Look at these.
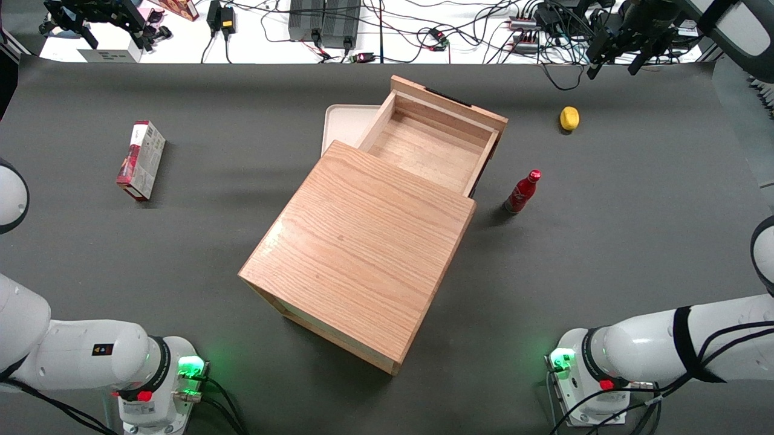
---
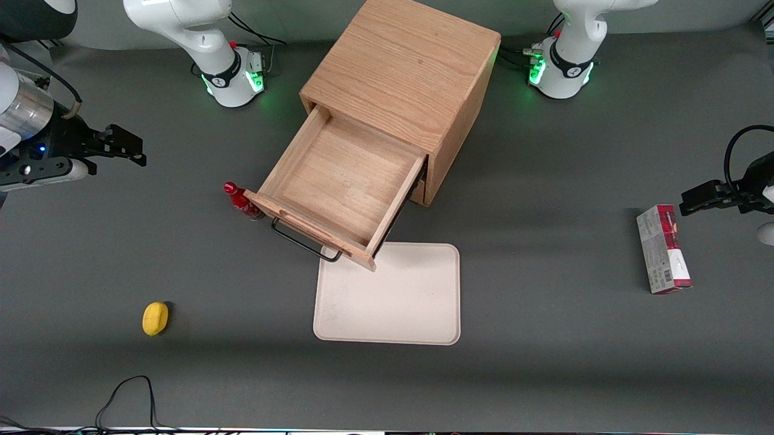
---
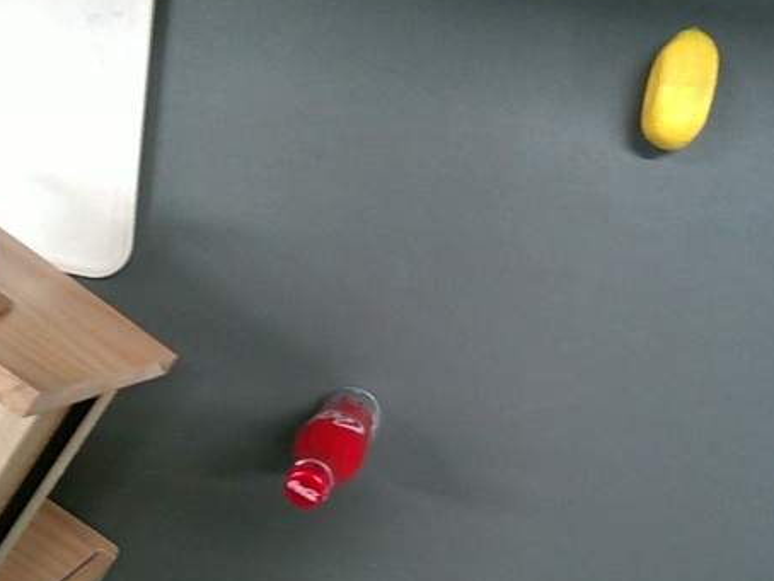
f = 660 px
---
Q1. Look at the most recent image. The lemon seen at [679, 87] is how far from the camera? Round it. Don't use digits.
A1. forty-nine centimetres

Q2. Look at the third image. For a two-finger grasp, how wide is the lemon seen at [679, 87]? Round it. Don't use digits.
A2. five centimetres

